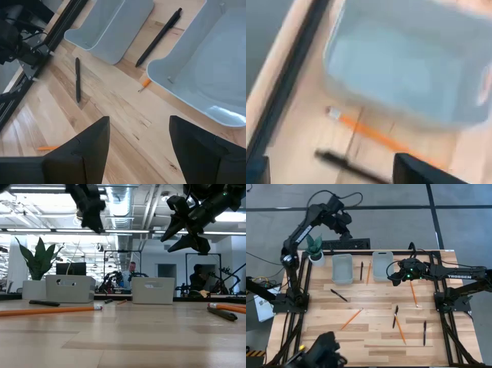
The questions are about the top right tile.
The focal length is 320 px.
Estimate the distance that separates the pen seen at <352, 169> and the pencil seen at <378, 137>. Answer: Roughly 54 millimetres.
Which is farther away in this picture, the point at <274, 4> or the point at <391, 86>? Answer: The point at <274, 4>.
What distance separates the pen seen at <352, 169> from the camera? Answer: Roughly 400 millimetres.
